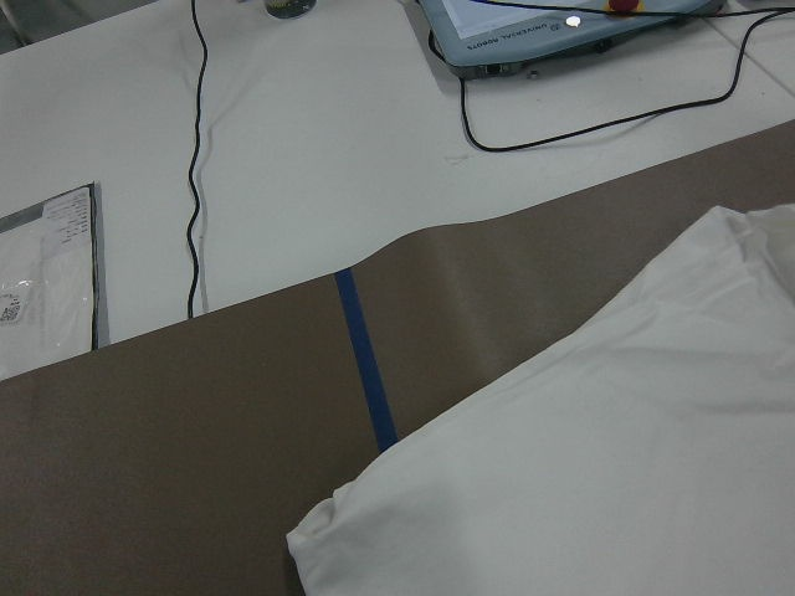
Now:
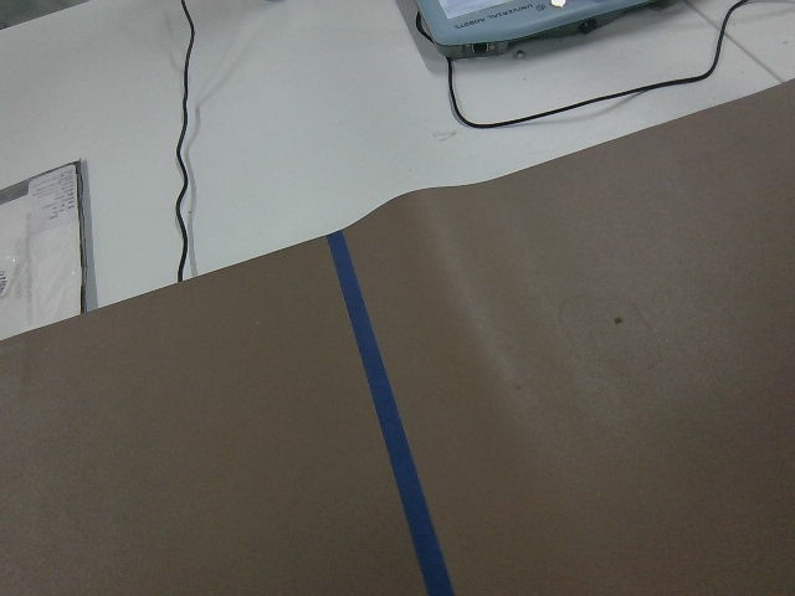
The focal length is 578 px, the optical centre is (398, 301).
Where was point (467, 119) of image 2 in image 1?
[480, 143]
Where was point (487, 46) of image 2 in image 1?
[500, 67]
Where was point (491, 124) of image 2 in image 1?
[504, 148]
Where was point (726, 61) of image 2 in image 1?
[745, 81]
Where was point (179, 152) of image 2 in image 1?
[191, 175]
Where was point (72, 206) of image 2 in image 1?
[86, 230]
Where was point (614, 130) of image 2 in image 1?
[630, 155]
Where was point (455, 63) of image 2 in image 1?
[468, 84]
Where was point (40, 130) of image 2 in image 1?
[55, 152]
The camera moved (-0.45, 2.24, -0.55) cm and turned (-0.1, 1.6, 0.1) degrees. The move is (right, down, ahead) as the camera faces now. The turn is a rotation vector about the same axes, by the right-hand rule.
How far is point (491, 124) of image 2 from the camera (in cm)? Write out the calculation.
In image 1: (504, 148)
Lens distortion: small
Without the rotation = (504, 148) rotated by (0.1, -1.6, -0.1) degrees = (487, 147)
Shift in y = 147 - 124 = 23 px
Pixels from centre = 147 - 301 = -154 px
Depth = (focal length · move down - pixels from centre · move ahead) / shift = (578 · 2.24 - (-154) · (-0.55)) / 23 = (1294.72 - 84.7) / 23 = 1210.02 / 23 = 52.6 cm
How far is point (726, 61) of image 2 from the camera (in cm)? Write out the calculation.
In image 1: (745, 81)
Lens distortion: small
Without the rotation = (745, 81) rotated by (0.1, -1.6, -0.1) degrees = (723, 83)
Shift in y = 83 - 61 = 22 px
Pixels from centre = 83 - 301 = -218 px
Depth = (focal length · move down - pixels from centre · move ahead) / shift = (578 · 2.24 - (-218) · (-0.55)) / 22 = (1294.72 - 119.9) / 22 = 1174.82 / 22 = 53.4 cm
